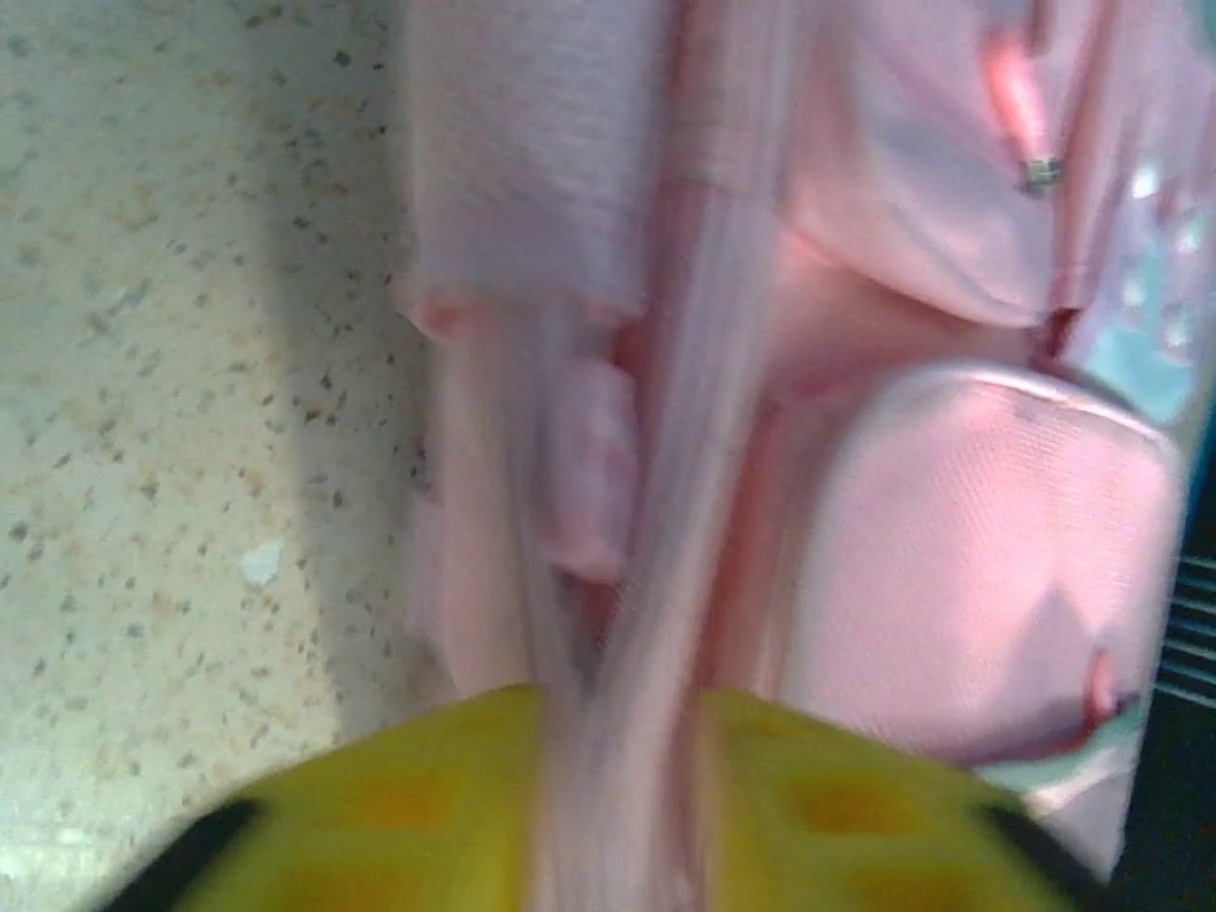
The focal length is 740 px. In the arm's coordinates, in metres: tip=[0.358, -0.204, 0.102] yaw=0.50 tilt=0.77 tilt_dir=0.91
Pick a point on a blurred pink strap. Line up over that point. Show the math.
Blurred pink strap: at (665, 572)
Spot straight below the gripper: (553, 686)
Offset right in the image ≈ 0.014 m
Offset up in the image ≈ 0.015 m
Image right, in the arm's axes = (cos(yaw), sin(yaw)) = (cos(0.50), sin(0.50)) = (0.878, 0.479)
Image up, in the arm's axes = (-sin(yaw), cos(yaw)) = (-0.479, 0.878)
Move = offset right · image right + offset up · image up = 0.014 · (0.878, 0.479) + 0.015 · (-0.479, 0.878) = (0.005, 0.020) m
New position = tip + move = (0.358, -0.204) + (0.005, 0.020) = (0.363, -0.184) m
Length of the move = √(0.005² + 0.020²) = 0.021 m
Lined up to begin with (within 0.02 m)? 0.021 ≥ 0.02, so no
